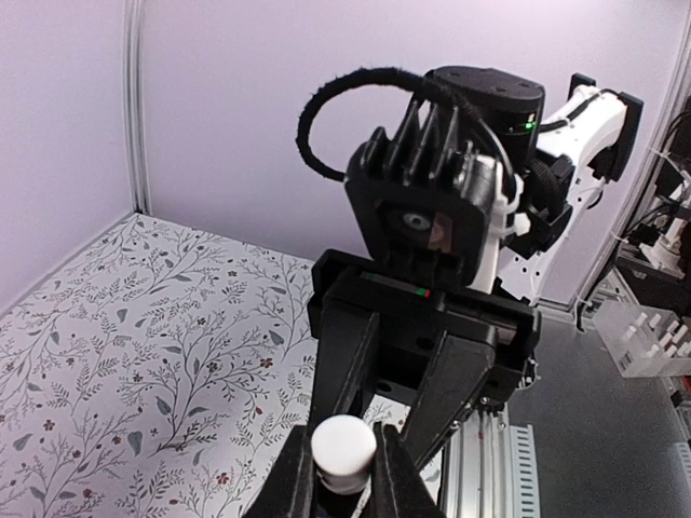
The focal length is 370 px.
Find the distance between pixel (126, 310) and the camera. Report lengths in m. A rough figure will do. Leave out the unit.
=> 0.51
Find the distance between pixel (503, 398) and the camera. Report lengths in m. A rough figure will do. Leave out the unit.
=> 0.15
Find the distance between pixel (336, 430) and the camera. Report lengths in m. A rough figure will do. Leave out the unit.
=> 0.08
Find the distance between pixel (530, 40) and the camera. Report lengths in m. A rough figure will do. Leave out the unit.
=> 0.47
Find the distance between pixel (232, 55) and the camera. Report lengths in m. A rough figure will do. Leave out the unit.
=> 0.59
